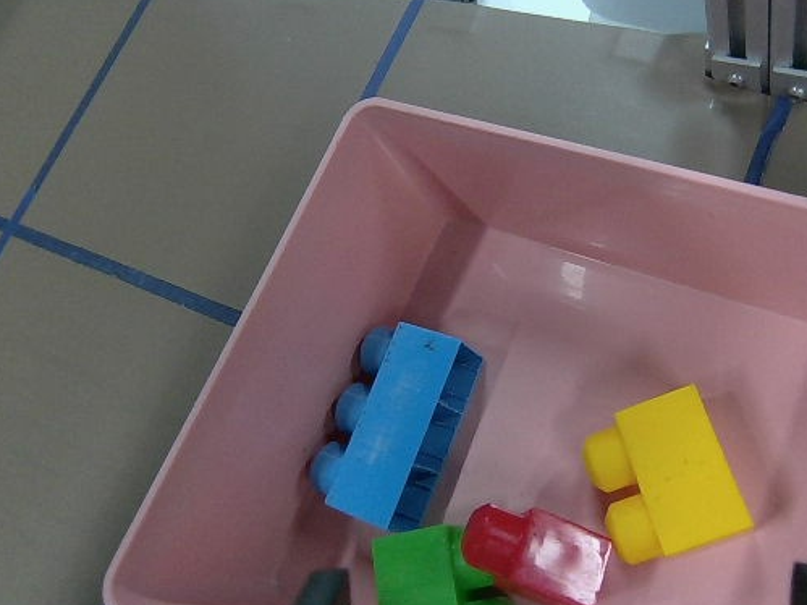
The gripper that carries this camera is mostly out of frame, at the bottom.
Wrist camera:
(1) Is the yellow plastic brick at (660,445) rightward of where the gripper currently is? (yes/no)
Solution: yes
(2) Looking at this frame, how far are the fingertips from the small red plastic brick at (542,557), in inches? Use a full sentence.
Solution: Distance from the claw tips to the small red plastic brick at (542,557) is estimated at 6.1 inches.
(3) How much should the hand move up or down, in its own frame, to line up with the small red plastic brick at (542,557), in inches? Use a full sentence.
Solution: In the end effector's frame, the vertical correction needed to align with the small red plastic brick at (542,557) is 2.3 inches down.
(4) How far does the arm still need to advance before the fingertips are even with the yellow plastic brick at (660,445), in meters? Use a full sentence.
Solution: Projected onto the approach axis, the distance from the fingertips to the yellow plastic brick at (660,445) comes to 0.156 meters.
